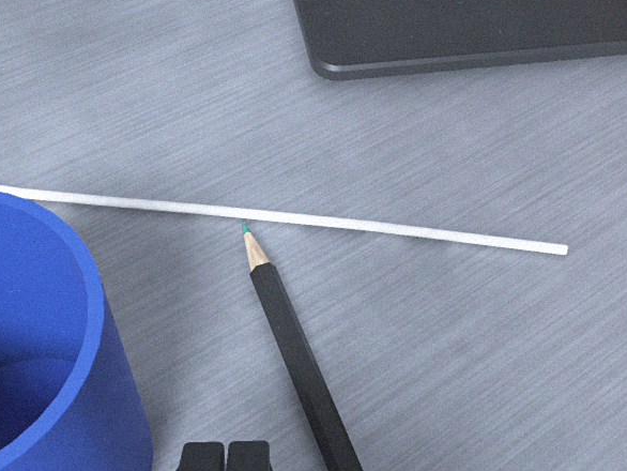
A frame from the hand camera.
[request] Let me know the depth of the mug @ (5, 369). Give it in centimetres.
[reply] 21.2 centimetres
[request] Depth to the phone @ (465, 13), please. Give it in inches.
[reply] 12.4 inches
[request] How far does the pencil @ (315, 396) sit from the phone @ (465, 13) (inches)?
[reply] 7.4 inches
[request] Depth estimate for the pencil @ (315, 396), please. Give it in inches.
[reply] 8.2 inches
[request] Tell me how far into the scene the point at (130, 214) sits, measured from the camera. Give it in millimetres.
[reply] 252 millimetres
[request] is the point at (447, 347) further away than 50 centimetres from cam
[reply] No
